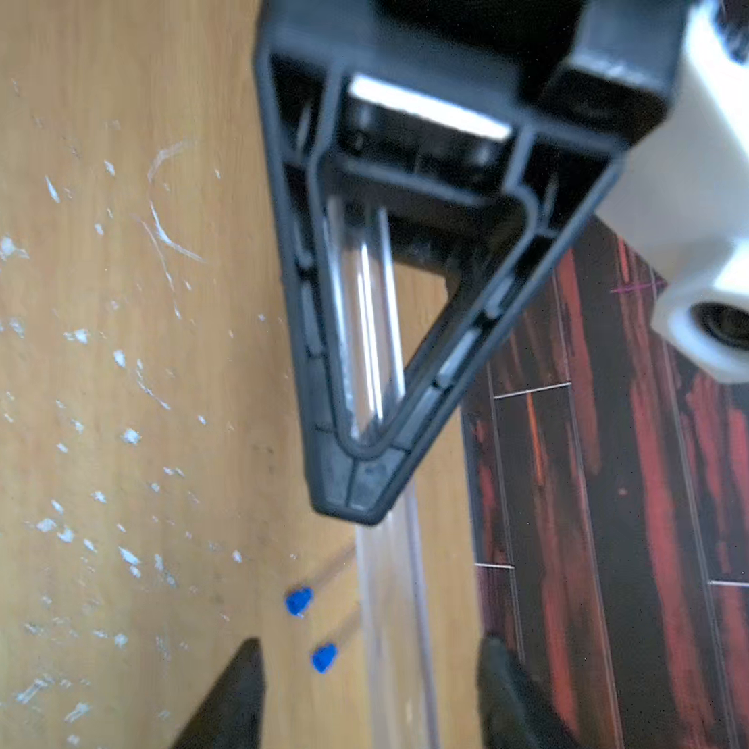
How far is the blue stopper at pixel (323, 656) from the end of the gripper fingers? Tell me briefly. Distance is 34.8cm.
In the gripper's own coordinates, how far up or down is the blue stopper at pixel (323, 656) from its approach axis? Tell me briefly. Move 28.1cm down.
